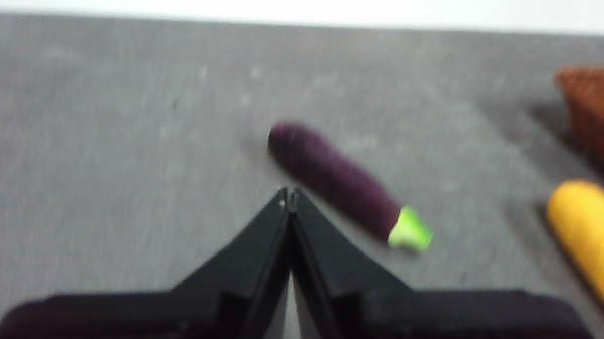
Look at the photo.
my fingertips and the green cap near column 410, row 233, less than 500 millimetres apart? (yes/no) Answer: yes
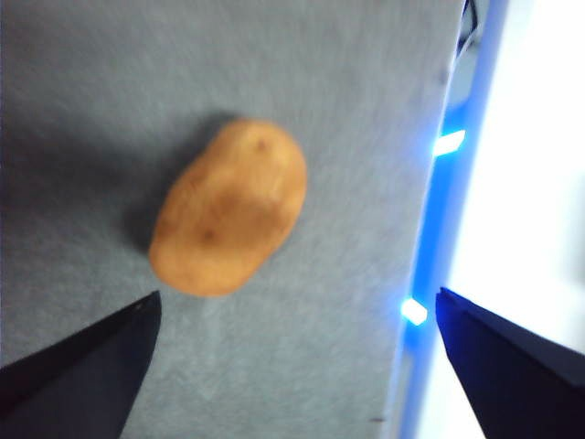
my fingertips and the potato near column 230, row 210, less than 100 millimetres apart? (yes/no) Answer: yes
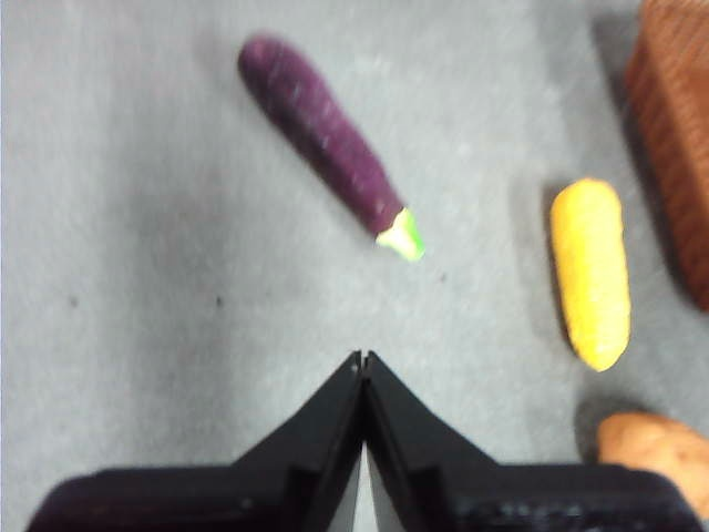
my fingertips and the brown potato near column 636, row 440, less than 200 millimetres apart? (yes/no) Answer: no
